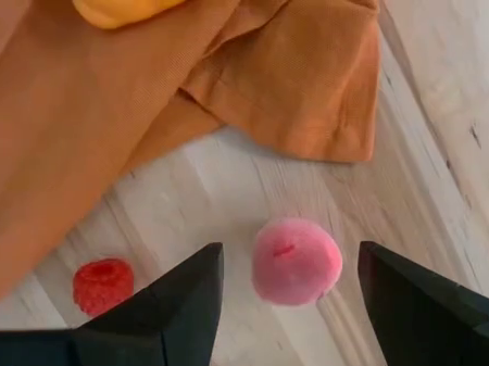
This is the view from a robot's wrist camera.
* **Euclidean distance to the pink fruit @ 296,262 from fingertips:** 0.6 centimeters
